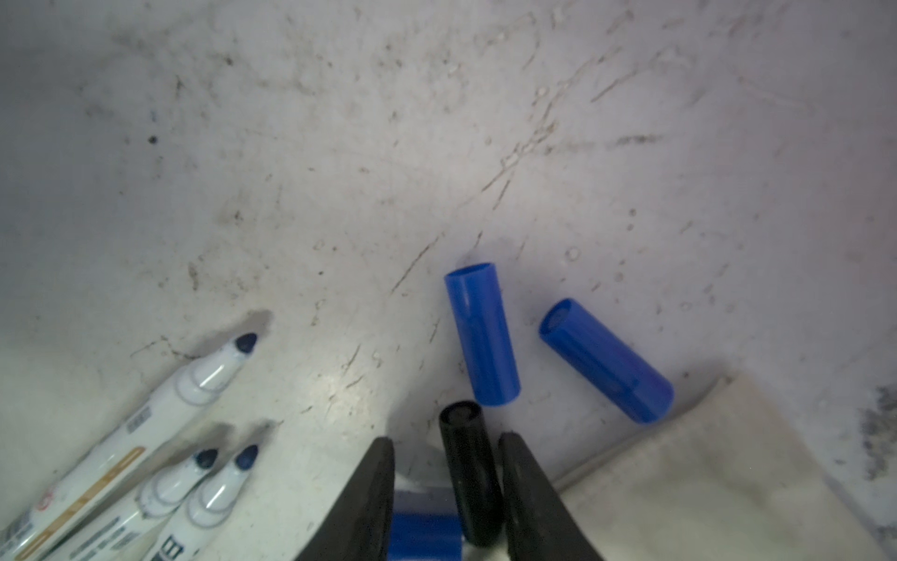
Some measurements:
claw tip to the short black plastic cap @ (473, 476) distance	12 mm
